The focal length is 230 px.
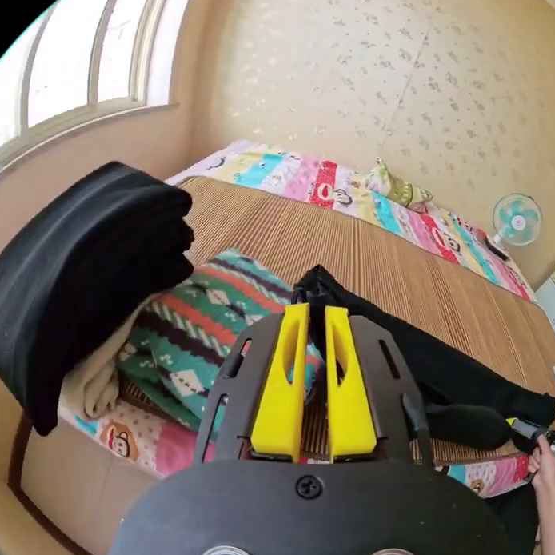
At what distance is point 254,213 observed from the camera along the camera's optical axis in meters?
0.937

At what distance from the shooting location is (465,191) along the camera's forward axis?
150.6 cm

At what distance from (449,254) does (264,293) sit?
121.5 centimetres

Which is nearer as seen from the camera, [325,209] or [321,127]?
[325,209]

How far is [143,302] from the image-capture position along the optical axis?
1.360 ft

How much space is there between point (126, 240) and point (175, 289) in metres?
0.148

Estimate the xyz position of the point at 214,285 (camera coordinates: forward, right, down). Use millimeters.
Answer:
(468, -131, 14)

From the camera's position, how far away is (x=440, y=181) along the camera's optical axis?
1.551 meters

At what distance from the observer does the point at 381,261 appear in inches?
33.21

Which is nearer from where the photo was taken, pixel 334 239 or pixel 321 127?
pixel 334 239

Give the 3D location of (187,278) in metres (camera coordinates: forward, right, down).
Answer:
(0.480, -0.196, -0.001)

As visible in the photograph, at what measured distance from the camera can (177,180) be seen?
106.5 cm

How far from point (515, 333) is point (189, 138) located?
2.781 meters

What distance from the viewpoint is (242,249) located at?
753 millimetres

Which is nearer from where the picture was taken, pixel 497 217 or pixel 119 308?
pixel 119 308

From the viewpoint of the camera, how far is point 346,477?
0.040 metres

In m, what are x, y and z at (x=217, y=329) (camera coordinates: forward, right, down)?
(0.386, -0.108, 0.087)

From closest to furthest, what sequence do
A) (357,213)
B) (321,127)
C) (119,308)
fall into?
(119,308) < (357,213) < (321,127)

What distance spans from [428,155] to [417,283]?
1424 millimetres

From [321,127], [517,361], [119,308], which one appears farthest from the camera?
[321,127]

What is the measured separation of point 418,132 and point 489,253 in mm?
1160

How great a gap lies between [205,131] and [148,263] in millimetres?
2051

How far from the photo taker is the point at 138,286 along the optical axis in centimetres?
38.7
